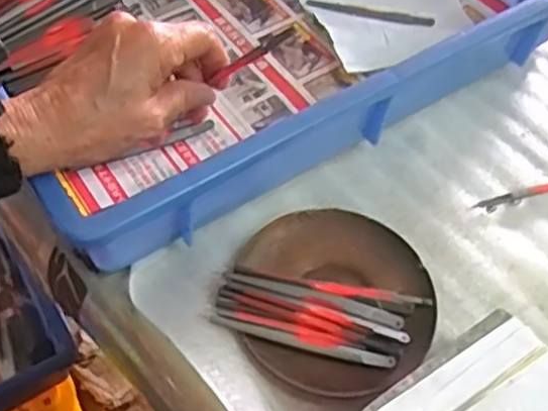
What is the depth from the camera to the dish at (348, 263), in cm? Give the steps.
Edges: (211, 314), (438, 314)
Real size across the line of sight ≈ 13.1 cm
Size in pixels = 438 - 211 = 227 px
Focal length ≈ 700 px
Depth = focal length · real size / size in pixels = 700 · 13.1 / 227 = 40.4 cm
